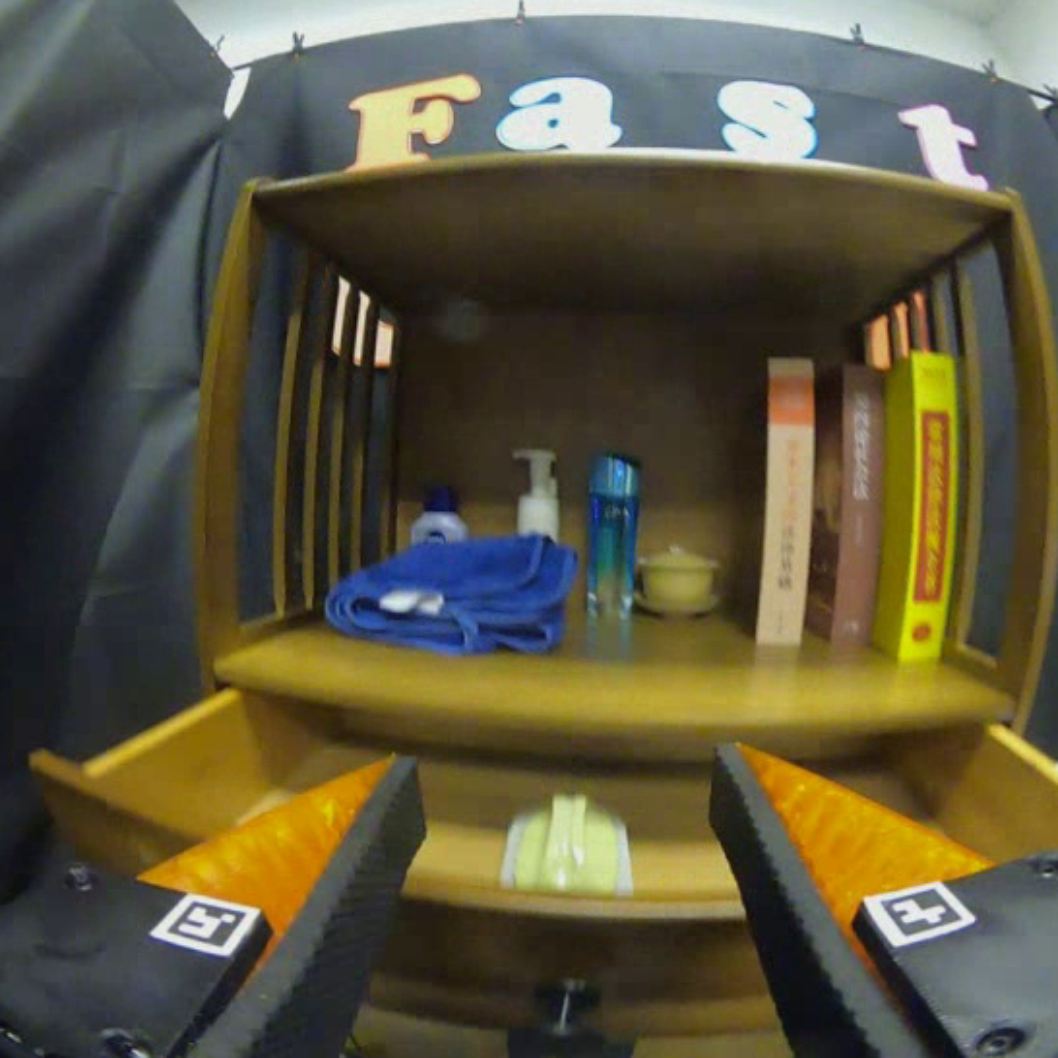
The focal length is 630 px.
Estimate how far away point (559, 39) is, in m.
1.19
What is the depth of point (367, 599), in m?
0.49
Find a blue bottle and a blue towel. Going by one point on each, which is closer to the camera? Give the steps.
Blue bottle: pixel (613, 469), depth ≈ 64.5 cm
Blue towel: pixel (467, 595), depth ≈ 49.3 cm
Compare the depths: 49.3 < 64.5
Closer to the camera: blue towel
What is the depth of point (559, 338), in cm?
72.8
